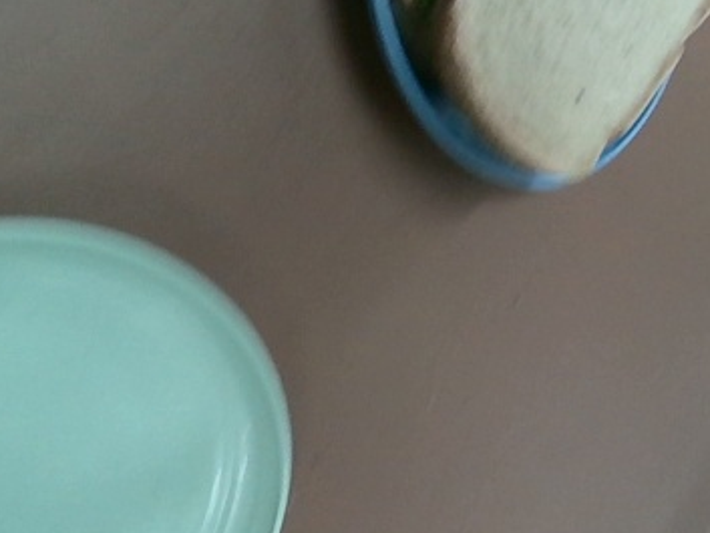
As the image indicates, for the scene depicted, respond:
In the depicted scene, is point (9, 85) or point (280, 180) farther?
point (280, 180)

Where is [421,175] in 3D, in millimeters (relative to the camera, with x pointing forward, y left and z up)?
(362, -31, 41)

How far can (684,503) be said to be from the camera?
0.54 m

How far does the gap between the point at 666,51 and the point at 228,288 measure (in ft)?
0.79

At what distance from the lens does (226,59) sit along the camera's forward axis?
302mm

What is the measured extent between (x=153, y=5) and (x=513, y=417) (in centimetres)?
27.4

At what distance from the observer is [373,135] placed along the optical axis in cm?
34.5

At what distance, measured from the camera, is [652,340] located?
482 millimetres

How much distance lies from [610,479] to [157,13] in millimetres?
381

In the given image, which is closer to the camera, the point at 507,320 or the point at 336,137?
the point at 336,137

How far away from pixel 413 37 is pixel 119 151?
0.421 ft

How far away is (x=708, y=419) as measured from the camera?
0.54 metres

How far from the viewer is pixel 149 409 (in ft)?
0.97

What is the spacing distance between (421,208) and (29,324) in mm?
178

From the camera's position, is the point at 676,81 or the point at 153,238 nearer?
the point at 153,238

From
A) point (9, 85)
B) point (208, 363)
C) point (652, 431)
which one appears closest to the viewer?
point (9, 85)

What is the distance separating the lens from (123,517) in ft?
0.97

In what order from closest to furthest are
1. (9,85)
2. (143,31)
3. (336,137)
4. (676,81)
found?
(9,85) → (143,31) → (336,137) → (676,81)

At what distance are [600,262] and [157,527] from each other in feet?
0.91

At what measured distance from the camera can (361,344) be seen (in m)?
0.36

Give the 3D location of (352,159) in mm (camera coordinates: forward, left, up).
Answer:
(340, 1, 45)

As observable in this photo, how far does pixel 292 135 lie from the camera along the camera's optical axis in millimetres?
322

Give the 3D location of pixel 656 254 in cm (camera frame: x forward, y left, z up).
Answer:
(47.0, -18.4, 0.7)
